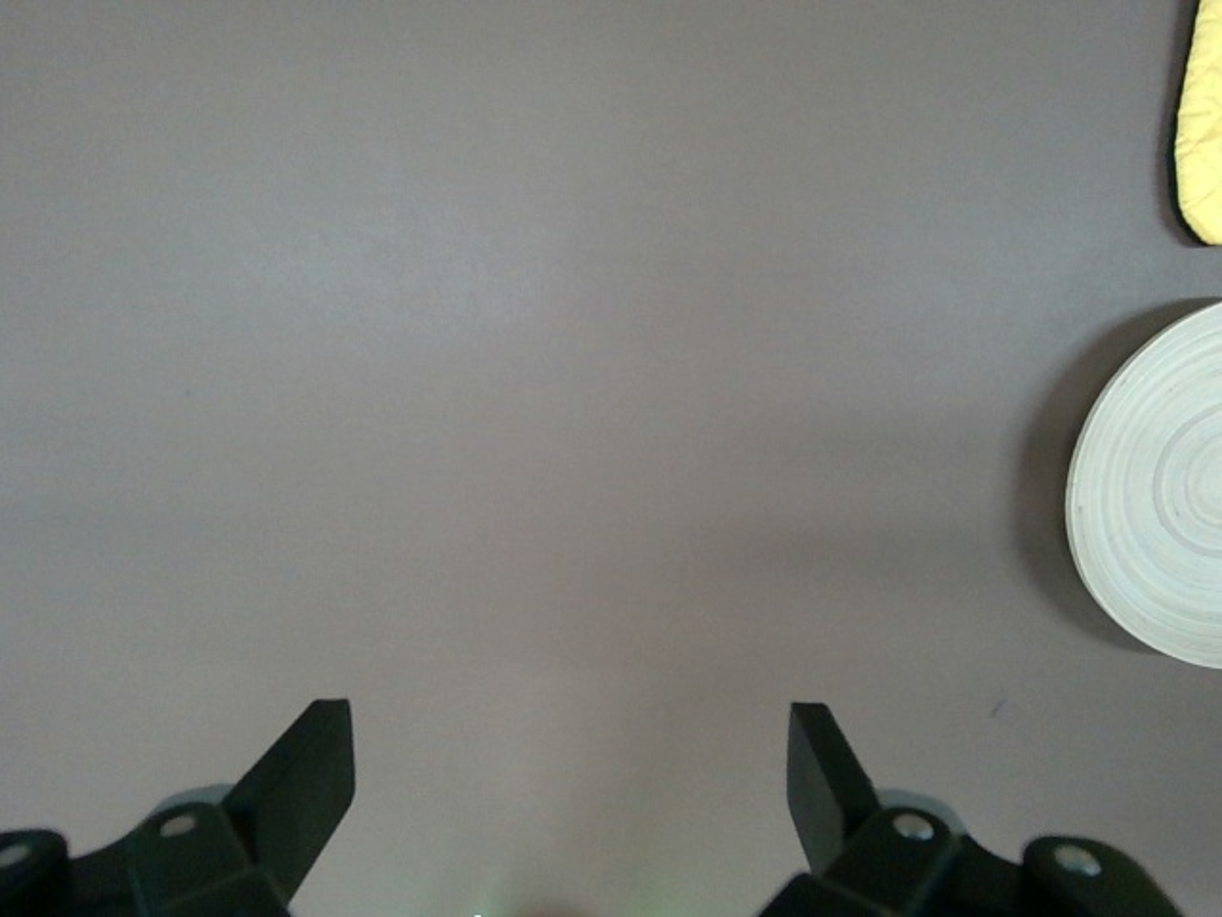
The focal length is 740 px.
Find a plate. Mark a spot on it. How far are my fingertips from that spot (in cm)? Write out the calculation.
Where the fingertips would meet: at (570, 746), depth ≈ 16.4 cm
Plate: at (1142, 495), depth ≈ 60.3 cm
Forward = object depth − fingertip depth = 60.3 − 16.4 = 43.9 cm
Right of the fingertips ≈ 44.3 cm
Down from the fingertips ≈ -3.8 cm
Distance = √(forward² + right² + down²) = √(43.9² + 44.3² + (-3.8)²) = 62.5 cm
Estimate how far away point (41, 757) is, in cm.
68.8
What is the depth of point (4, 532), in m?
0.652
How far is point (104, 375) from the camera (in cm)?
62.6
